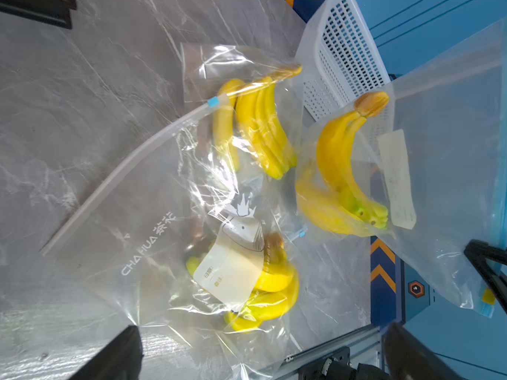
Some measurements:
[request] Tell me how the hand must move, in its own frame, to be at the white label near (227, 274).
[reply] Left by 4.5 cm, down by 12.2 cm, forward by 16.3 cm.
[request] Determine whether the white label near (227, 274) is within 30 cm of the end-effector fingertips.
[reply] Yep.
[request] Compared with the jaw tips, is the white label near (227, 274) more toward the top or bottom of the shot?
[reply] Top.
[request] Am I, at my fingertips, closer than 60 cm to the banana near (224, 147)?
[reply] Yep.
